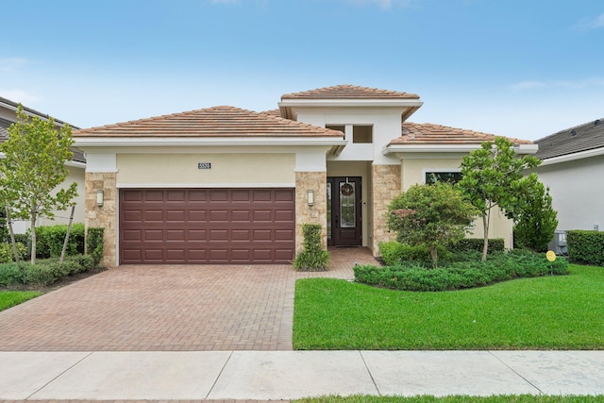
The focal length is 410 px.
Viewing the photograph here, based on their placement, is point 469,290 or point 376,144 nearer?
point 469,290

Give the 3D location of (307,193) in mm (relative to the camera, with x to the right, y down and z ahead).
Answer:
(164, -268, 13070)

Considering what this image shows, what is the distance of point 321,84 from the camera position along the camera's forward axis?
1891 centimetres

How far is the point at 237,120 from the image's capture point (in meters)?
13.9

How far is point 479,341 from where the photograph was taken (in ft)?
19.2

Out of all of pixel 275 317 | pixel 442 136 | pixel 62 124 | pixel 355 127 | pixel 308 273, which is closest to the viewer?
pixel 275 317

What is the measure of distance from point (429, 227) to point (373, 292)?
275 cm

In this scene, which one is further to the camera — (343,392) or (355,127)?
(355,127)

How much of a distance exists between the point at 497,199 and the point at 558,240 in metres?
6.20

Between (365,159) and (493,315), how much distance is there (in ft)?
29.3

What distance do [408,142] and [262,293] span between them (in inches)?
295

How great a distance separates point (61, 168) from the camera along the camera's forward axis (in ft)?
37.1

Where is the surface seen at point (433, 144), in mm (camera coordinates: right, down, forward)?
(4369, -1879, 13750)

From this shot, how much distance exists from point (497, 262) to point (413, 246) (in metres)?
2.20

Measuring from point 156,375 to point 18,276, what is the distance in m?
7.40

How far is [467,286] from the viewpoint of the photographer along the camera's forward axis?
961 centimetres

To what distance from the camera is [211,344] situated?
6.03 metres

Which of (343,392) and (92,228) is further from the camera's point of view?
(92,228)

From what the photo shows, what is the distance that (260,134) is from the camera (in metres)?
12.8

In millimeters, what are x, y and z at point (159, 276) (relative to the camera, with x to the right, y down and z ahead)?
(-3966, 2068, 11492)

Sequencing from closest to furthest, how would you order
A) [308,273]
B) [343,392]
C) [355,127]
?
1. [343,392]
2. [308,273]
3. [355,127]

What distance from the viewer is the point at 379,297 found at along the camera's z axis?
8.45 m

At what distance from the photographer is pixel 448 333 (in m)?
6.15
